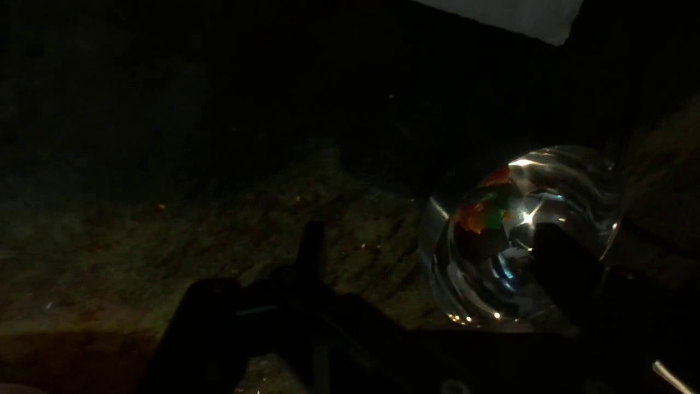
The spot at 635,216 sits 0.341 m from the camera.
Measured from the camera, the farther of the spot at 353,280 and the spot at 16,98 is the spot at 353,280.
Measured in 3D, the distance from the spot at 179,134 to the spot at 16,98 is 0.065 m.
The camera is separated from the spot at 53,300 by 0.222 m.
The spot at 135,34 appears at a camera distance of 0.175 m.
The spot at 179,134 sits 0.200 m from the camera.
